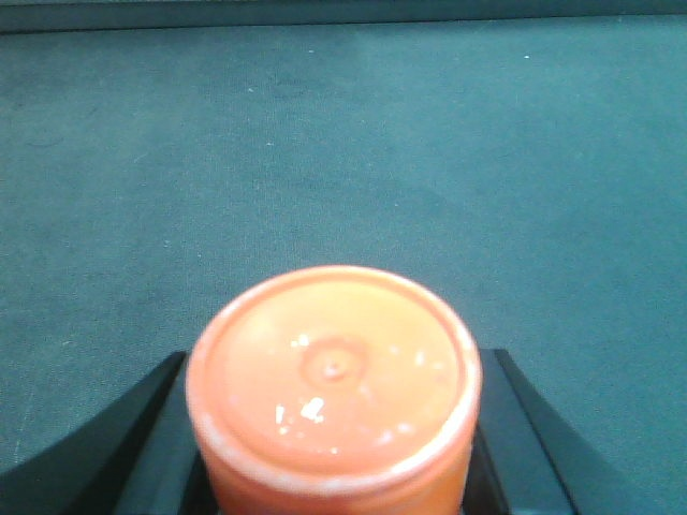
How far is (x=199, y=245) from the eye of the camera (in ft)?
1.701

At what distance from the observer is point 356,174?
1.939ft

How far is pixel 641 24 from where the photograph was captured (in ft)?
2.709

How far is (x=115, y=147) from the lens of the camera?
2.027 feet

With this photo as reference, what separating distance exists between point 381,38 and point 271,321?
0.767 meters

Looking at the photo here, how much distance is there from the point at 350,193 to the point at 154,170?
22.0 cm

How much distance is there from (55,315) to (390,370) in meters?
0.455

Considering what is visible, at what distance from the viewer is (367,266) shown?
0.503m

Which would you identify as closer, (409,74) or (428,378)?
(428,378)

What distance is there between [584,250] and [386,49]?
0.410 m

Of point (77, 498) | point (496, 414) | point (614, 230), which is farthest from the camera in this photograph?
point (614, 230)

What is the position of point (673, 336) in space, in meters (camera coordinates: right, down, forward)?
(0.293, 0.089, 0.457)

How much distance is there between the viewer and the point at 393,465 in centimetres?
7.1

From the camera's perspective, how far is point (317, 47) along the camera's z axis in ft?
2.521

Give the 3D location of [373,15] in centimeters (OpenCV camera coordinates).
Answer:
(6.3, -32.3, 79.4)

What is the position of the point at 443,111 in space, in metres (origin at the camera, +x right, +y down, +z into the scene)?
(0.143, -0.154, 0.673)

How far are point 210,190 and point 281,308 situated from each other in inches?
19.47

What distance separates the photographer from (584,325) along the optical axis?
0.463 m

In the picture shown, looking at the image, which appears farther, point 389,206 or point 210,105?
point 210,105

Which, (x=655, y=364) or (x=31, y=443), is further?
(x=655, y=364)

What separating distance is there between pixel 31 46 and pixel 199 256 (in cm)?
49.8

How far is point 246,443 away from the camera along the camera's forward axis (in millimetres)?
74

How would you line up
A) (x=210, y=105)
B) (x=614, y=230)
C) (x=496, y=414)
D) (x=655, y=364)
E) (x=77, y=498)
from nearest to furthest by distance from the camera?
1. (x=77, y=498)
2. (x=496, y=414)
3. (x=655, y=364)
4. (x=614, y=230)
5. (x=210, y=105)
